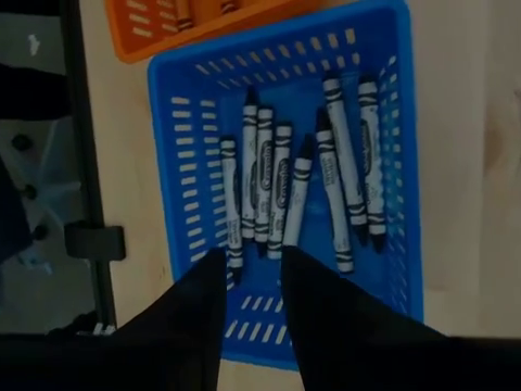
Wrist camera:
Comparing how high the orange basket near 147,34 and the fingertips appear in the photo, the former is higher.
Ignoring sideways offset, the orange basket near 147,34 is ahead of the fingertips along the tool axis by 4in.
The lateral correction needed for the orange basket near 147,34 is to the left.
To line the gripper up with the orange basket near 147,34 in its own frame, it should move 2in left and 3in up.
